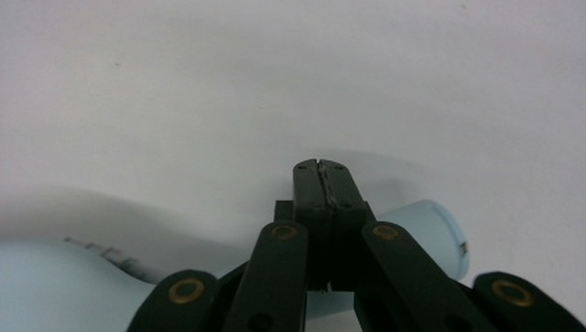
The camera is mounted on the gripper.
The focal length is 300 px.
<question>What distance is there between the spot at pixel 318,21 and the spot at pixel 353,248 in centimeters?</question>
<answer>9.9 centimeters</answer>
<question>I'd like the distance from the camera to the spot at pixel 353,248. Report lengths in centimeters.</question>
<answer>7.6 centimeters</answer>
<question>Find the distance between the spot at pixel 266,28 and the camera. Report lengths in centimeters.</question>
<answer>12.7 centimeters</answer>
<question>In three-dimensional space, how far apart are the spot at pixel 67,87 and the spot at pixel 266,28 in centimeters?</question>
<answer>8.3 centimeters</answer>
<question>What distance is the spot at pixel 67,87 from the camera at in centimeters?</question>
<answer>11.8 centimeters</answer>
